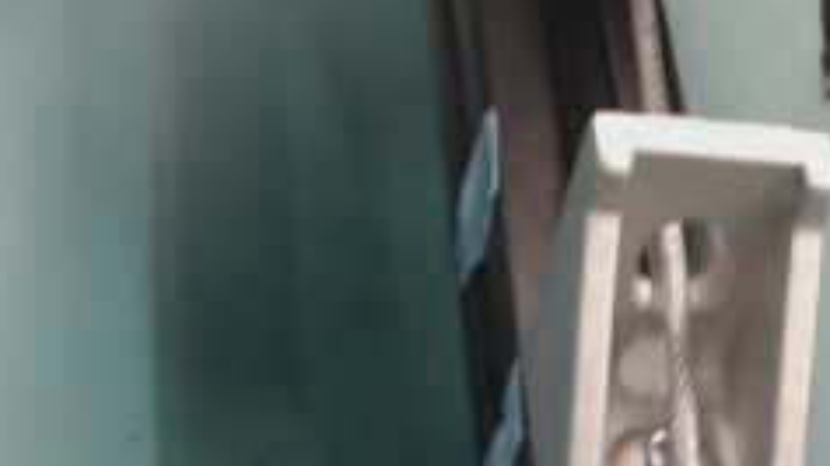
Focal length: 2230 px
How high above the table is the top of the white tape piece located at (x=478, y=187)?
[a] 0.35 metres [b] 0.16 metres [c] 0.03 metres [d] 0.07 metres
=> c
